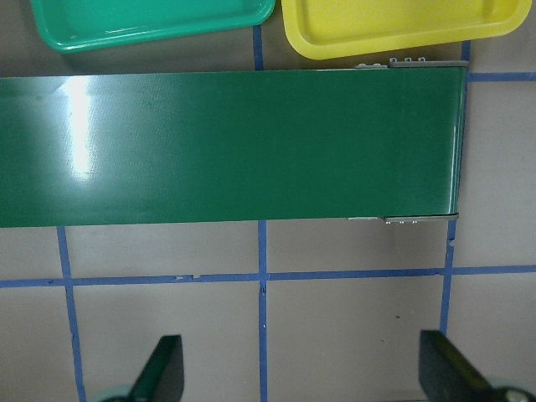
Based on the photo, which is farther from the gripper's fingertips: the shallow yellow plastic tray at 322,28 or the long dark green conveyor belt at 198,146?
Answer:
shallow yellow plastic tray
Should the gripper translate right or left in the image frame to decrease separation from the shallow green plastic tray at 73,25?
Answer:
left
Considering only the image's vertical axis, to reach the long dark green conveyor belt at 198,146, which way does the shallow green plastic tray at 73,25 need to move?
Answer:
down
